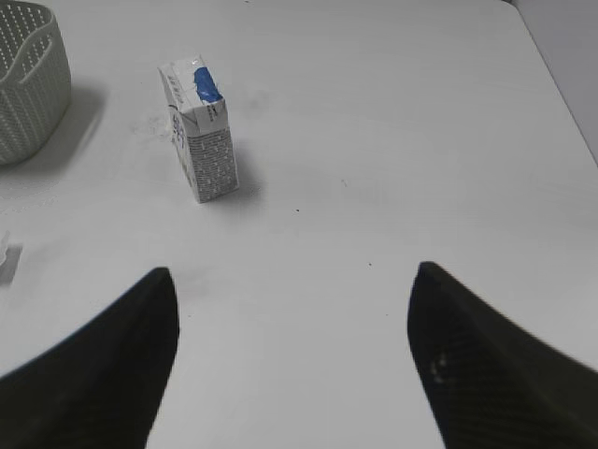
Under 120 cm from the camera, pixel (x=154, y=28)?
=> Yes.
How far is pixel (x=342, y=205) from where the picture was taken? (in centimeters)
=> Somewhere near 40.3 cm.
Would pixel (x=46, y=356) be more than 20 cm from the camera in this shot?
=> No.
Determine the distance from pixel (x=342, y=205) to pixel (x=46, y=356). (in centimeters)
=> It's about 33.4 cm.
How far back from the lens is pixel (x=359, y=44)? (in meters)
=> Depth: 0.554 m.
